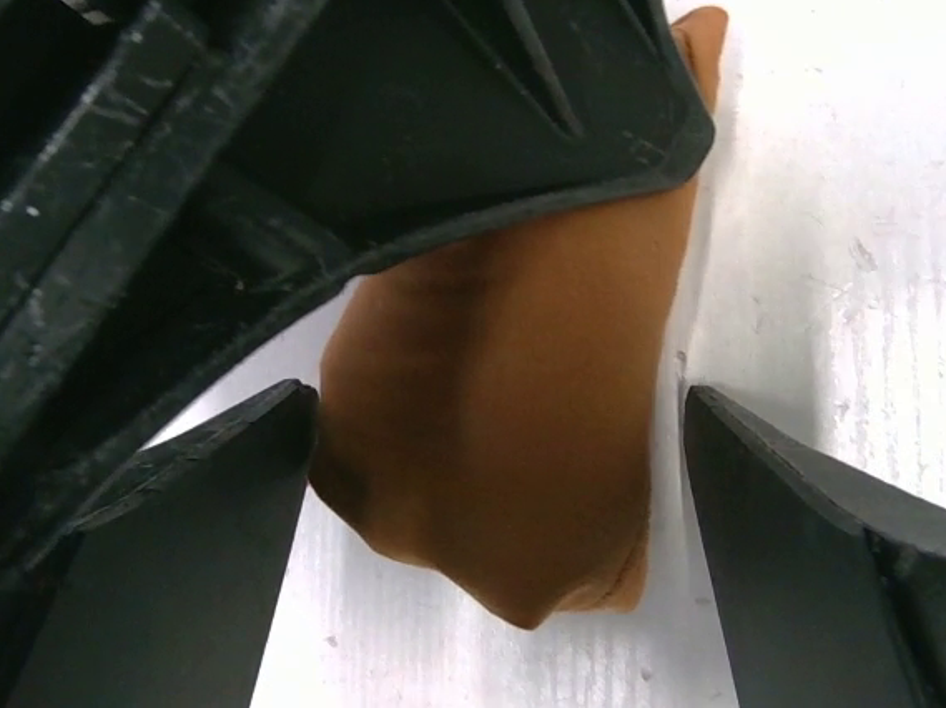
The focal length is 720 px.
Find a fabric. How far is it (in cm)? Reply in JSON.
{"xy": [487, 366], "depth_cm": 11.6}
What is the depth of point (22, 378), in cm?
5.3
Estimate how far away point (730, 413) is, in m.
0.12
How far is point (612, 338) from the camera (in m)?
0.12
